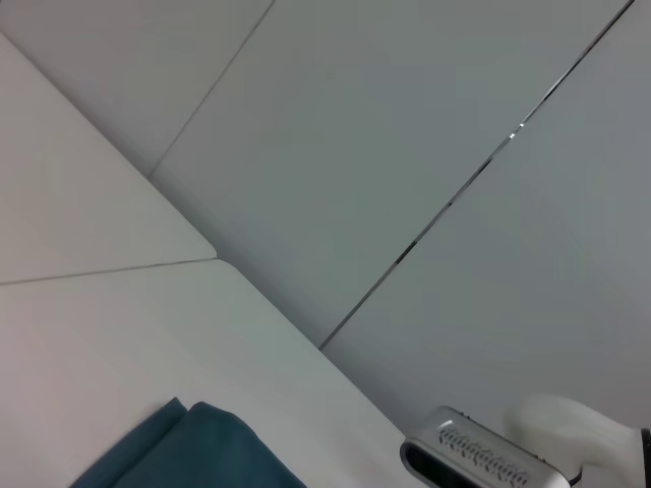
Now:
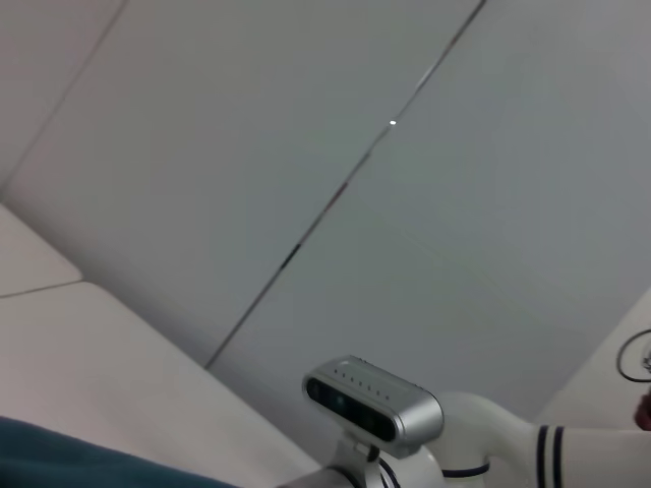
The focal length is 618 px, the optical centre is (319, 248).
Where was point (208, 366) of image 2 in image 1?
[322, 347]
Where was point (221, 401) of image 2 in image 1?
[333, 379]
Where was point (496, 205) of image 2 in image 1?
[620, 217]
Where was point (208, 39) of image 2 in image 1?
[346, 44]
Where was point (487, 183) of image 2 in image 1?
[612, 194]
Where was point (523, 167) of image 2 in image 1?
out of view
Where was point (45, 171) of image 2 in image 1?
[191, 158]
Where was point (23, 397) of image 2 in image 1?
[174, 352]
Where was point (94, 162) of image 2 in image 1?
[234, 153]
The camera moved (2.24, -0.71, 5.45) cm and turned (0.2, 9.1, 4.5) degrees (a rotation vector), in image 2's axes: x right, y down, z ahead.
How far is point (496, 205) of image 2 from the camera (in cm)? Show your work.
Match in image 1: (620, 217)
Lens distortion: small
With the camera's turn undone = (620, 217) rotated by (-0.2, -9.1, -4.5) degrees = (503, 203)
Parallax in x = 503 − 496 = 7 px, too small to triangulate
Depth ≈ 78.6 cm
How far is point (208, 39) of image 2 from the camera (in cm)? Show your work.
Match in image 1: (346, 44)
Lens distortion: small
With the camera's turn undone = (346, 44) rotated by (-0.2, -9.1, -4.5) degrees = (231, 47)
Parallax in x = 231 − 208 = 23 px
Pixels from centre = 231 − 319 = -88 px
Depth = (focal length × move right − pixels from centre × move ahead) / parallax = (618 × 2.24 − (-88) × 5.45) / 23 = (1384.32 − (-479.6)) / 23 = 1863.92 / 23 = 81.0 cm
